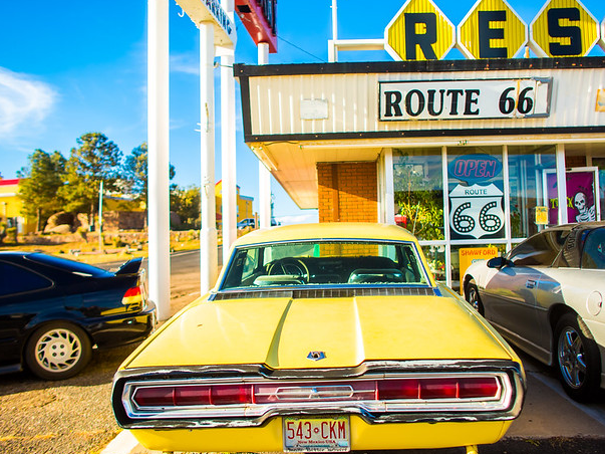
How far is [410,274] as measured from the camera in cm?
351

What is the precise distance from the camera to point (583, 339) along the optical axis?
3.51 m

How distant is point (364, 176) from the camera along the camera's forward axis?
10.1 metres

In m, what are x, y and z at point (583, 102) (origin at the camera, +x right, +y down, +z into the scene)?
(4.82, -2.13, 7.73)

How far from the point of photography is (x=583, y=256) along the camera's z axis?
158 inches

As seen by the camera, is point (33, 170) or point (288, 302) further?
point (33, 170)

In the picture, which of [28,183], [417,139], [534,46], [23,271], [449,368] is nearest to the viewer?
[449,368]

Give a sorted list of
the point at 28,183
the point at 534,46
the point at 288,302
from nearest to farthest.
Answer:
the point at 288,302
the point at 534,46
the point at 28,183

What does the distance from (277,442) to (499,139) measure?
7.45m

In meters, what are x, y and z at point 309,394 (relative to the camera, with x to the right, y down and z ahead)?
(0.03, 0.78, 2.14)

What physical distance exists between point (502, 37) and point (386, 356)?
381 inches

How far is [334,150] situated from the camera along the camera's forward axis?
8.79 metres

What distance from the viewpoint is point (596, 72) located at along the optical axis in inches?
299

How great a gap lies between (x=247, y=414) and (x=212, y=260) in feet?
20.9

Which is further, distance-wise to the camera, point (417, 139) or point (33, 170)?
point (33, 170)

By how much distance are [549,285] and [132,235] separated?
45.2 m

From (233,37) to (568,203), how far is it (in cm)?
760

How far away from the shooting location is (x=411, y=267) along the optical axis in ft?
11.6

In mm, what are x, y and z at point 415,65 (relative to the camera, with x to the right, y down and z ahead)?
(1910, -2704, 7656)

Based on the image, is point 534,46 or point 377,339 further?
point 534,46

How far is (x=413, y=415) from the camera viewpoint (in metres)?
2.09

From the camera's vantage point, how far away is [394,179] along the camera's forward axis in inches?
348

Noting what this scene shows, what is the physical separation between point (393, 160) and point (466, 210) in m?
1.67
